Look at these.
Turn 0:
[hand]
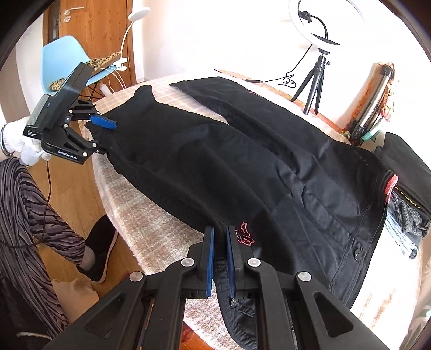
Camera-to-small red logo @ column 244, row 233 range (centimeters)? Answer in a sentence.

The small red logo @ column 244, row 233 is at a depth of 17.1 centimeters.

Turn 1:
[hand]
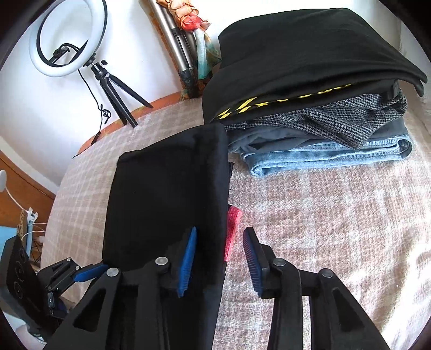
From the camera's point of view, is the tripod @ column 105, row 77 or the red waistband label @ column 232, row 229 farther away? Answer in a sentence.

Measured from the camera, the farther of the red waistband label @ column 232, row 229 and the tripod @ column 105, row 77 is the tripod.

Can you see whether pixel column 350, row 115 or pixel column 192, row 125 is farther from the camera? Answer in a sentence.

Between pixel column 350, row 115 and pixel column 192, row 125, the greater distance from the camera belongs to pixel column 192, row 125.

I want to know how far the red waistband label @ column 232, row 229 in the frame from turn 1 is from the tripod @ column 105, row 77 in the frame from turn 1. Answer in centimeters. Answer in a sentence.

The red waistband label @ column 232, row 229 in the frame from turn 1 and the tripod @ column 105, row 77 in the frame from turn 1 sit about 41.5 centimeters from each other.

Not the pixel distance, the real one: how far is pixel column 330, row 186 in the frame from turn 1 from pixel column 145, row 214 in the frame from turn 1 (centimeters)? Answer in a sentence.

Pixel column 330, row 186 in the frame from turn 1 and pixel column 145, row 214 in the frame from turn 1 are 19.2 centimeters apart.

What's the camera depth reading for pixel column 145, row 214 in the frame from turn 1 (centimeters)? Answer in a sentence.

The camera sees pixel column 145, row 214 in the frame from turn 1 at a depth of 15.3 centimeters.

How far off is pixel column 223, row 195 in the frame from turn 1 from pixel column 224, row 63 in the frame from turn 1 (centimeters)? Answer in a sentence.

Pixel column 224, row 63 in the frame from turn 1 and pixel column 223, row 195 in the frame from turn 1 are 18.7 centimeters apart.

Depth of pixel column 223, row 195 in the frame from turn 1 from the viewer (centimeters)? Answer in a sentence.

Pixel column 223, row 195 in the frame from turn 1 sits 12.5 centimeters from the camera.

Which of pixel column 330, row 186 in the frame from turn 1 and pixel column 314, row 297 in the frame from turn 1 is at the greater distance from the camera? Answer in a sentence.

Of pixel column 330, row 186 in the frame from turn 1 and pixel column 314, row 297 in the frame from turn 1, the more distant from the viewpoint is pixel column 330, row 186 in the frame from turn 1.

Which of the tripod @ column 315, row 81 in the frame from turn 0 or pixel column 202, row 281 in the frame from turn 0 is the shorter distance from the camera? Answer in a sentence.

Between the tripod @ column 315, row 81 in the frame from turn 0 and pixel column 202, row 281 in the frame from turn 0, the one more in the foreground is pixel column 202, row 281 in the frame from turn 0.

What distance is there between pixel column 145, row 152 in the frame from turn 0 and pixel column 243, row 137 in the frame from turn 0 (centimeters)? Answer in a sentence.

Taking depth into account, pixel column 145, row 152 in the frame from turn 0 and pixel column 243, row 137 in the frame from turn 0 are 15.7 centimeters apart.

